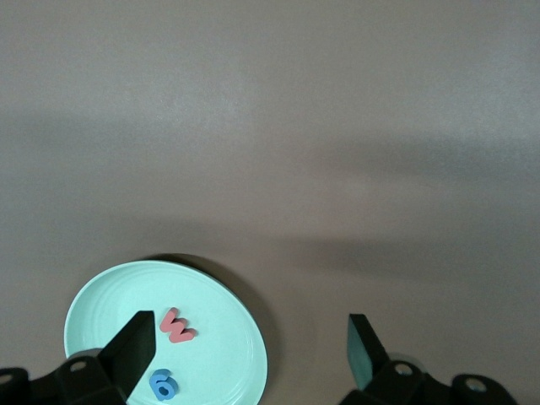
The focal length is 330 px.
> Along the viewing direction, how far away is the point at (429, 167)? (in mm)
272
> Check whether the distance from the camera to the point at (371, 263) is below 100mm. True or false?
False
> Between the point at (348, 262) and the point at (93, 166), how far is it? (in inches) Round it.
10
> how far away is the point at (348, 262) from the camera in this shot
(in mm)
297
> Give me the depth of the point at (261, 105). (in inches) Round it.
11
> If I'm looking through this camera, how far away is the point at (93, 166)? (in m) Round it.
0.30
